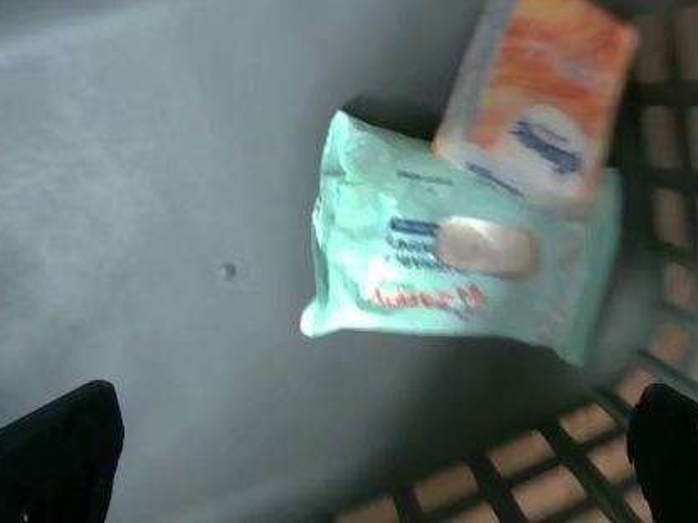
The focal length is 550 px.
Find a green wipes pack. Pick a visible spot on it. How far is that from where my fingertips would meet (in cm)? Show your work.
Where the fingertips would meet: pixel (367, 414), depth ~ 9.5 cm
Green wipes pack: pixel (448, 261), depth ~ 20.4 cm
Forward = object depth - fingertip depth = 20.4 - 9.5 = 10.9 cm
Right of the fingertips ~ 2.9 cm
Down from the fingertips ~ -1.9 cm
Total distance = sqrt(forward**2 + right**2 + down**2) = sqrt(10.9**2 + 2.9**2 + (-1.9)**2) = 11.4 cm
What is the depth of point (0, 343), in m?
0.203
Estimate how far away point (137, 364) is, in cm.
21.6
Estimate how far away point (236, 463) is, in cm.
23.3
